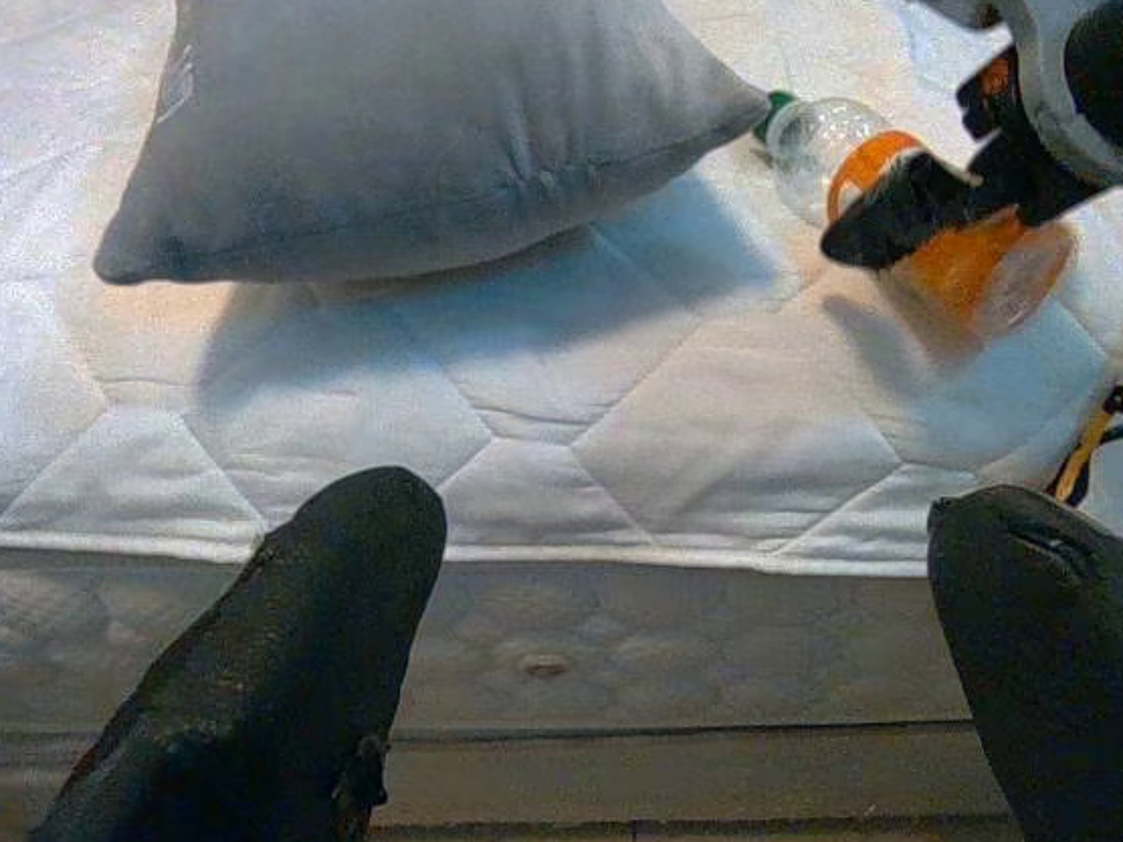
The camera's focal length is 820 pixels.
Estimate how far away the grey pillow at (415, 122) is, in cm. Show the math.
True span ≈ 22.7 cm
Edge pixels: (154, 122), (754, 122)
Span in the image = 754 - 154 = 600 px
Distance = focal length * true span / span in the image = 820 * 22.7 / 600 = 31.0 cm
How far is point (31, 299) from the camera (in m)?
0.41
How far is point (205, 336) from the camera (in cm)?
39.0
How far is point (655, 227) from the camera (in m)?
0.40
